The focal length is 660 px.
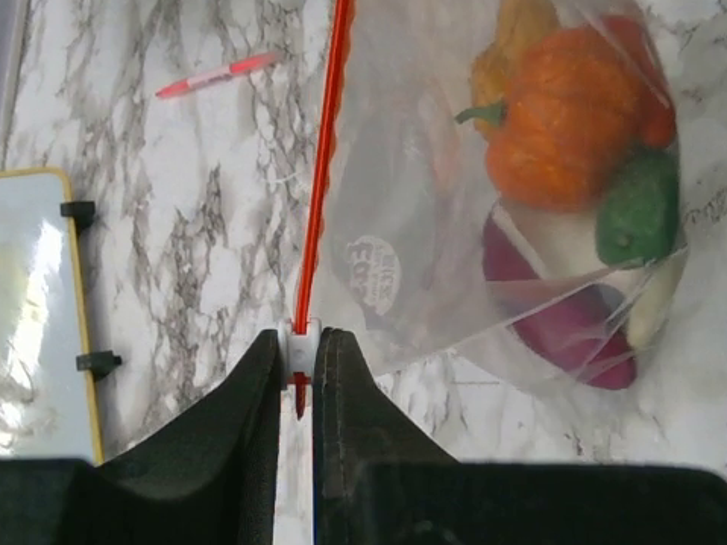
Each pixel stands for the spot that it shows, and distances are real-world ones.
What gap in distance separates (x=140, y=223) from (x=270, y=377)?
51.3cm

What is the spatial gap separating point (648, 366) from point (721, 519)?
362mm

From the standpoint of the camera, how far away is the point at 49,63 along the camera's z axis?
698 mm

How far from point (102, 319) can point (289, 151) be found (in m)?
0.243

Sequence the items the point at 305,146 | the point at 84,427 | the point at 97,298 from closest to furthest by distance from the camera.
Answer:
the point at 305,146
the point at 84,427
the point at 97,298

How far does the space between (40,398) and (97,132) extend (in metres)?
0.263

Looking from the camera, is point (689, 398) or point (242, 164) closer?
point (689, 398)

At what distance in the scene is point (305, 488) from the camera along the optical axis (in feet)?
1.522

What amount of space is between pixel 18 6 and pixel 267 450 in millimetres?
825

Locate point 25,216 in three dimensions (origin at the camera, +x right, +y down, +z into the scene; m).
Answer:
(-0.311, -0.052, 0.587)

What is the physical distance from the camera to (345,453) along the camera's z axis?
0.082 m

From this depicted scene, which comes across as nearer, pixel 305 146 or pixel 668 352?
pixel 668 352

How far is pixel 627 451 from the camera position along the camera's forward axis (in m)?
0.365

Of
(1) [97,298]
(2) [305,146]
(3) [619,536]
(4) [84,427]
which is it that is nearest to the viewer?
(3) [619,536]

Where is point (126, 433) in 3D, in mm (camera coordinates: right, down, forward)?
(-205, 139, 561)

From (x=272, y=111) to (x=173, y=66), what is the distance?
13.6cm

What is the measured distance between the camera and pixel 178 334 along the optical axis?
54.5cm

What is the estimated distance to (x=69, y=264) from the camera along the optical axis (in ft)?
1.909

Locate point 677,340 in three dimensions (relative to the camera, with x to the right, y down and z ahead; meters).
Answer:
(0.169, 0.037, 0.361)

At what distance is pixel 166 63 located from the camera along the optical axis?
0.600m

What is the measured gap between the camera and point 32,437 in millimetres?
533

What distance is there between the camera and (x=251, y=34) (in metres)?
0.549

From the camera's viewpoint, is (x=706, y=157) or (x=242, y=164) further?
(x=242, y=164)
